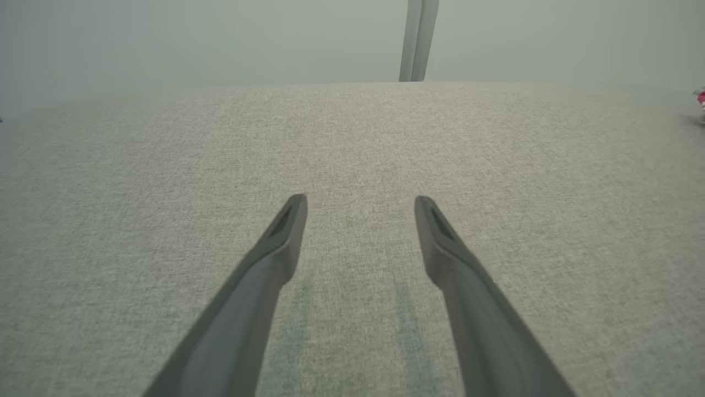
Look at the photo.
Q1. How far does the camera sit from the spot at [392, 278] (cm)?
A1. About 13.7 centimetres.

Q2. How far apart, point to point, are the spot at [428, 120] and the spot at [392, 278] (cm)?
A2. About 17.0 centimetres.

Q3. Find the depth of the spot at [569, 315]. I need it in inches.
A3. About 5.0 inches.

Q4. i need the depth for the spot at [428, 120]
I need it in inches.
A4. About 10.0 inches.

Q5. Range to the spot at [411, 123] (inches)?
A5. About 9.8 inches.

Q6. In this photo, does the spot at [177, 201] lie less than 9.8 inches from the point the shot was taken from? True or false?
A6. True.

